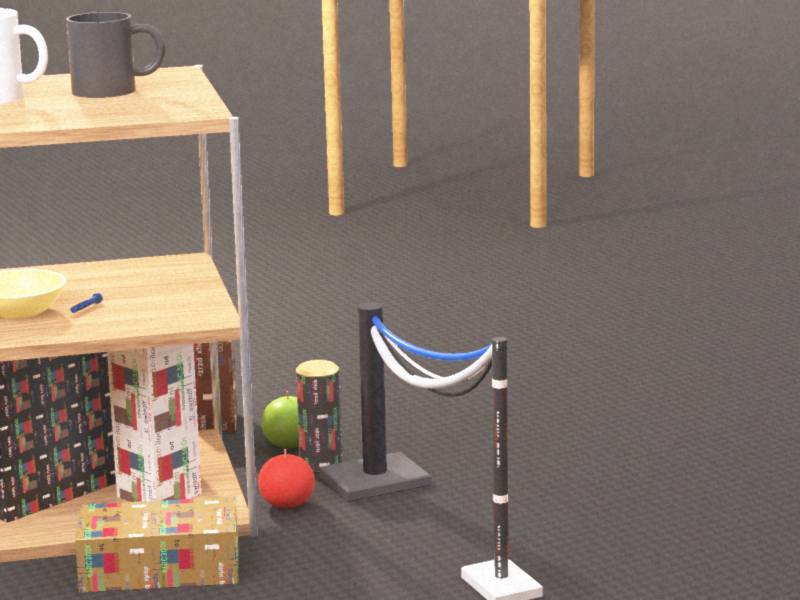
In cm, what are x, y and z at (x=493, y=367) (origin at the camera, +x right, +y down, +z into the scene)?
(9.8, 7.1, 214.9)

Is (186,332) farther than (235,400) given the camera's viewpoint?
No

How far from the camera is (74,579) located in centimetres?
227.6

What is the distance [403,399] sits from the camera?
2804 millimetres

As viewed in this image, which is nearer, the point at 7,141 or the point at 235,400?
the point at 7,141

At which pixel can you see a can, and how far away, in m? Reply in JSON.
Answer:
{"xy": [319, 413], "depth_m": 2.528}

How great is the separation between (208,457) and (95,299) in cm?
29.4

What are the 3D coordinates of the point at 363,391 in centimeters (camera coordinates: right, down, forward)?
(-4.4, 11.1, 248.1)

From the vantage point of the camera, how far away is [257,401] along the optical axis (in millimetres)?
2810

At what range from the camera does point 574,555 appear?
90.78 inches

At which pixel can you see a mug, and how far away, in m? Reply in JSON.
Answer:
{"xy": [12, 56], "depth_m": 2.339}

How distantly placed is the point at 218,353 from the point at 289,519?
324 mm

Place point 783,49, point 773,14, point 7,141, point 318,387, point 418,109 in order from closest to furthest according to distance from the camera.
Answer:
point 7,141, point 318,387, point 418,109, point 783,49, point 773,14

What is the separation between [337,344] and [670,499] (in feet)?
2.420

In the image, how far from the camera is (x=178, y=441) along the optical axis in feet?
7.931

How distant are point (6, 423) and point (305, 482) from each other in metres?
0.355

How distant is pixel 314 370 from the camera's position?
2522mm

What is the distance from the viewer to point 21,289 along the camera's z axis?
2.414 m

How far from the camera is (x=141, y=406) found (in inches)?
93.90
